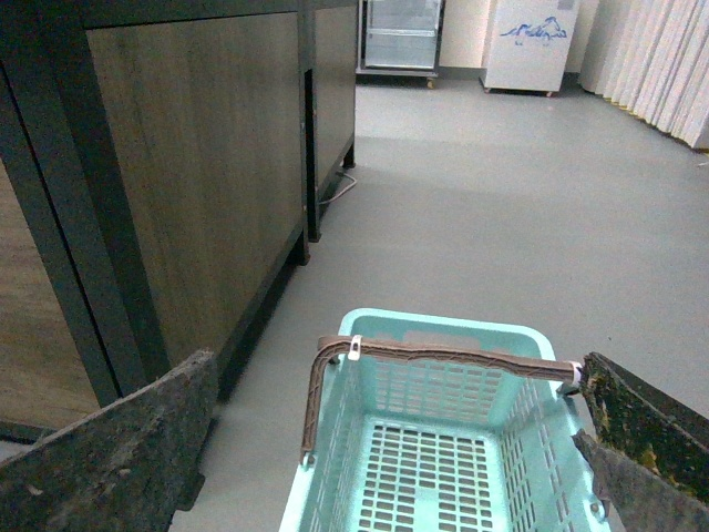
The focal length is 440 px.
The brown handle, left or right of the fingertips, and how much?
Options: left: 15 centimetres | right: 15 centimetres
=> right: 15 centimetres
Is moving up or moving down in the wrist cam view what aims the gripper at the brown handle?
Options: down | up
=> down
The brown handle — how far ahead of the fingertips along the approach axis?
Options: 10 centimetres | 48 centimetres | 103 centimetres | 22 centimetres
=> 22 centimetres
